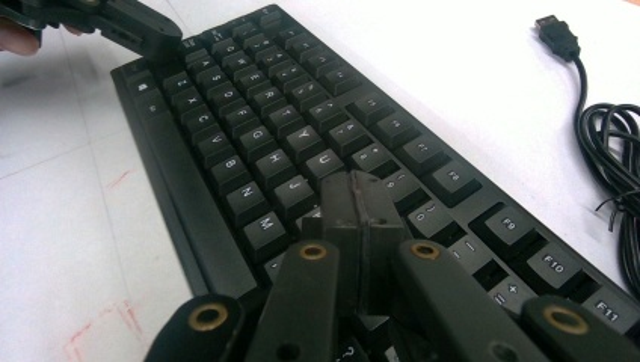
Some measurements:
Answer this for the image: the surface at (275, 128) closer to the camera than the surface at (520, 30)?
yes
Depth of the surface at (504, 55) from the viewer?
approx. 22.2 cm
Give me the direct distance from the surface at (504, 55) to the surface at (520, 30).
approx. 3.4 cm
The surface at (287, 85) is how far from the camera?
approx. 18.5 cm
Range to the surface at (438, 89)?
approx. 20.5 cm
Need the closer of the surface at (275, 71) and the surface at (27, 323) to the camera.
the surface at (27, 323)
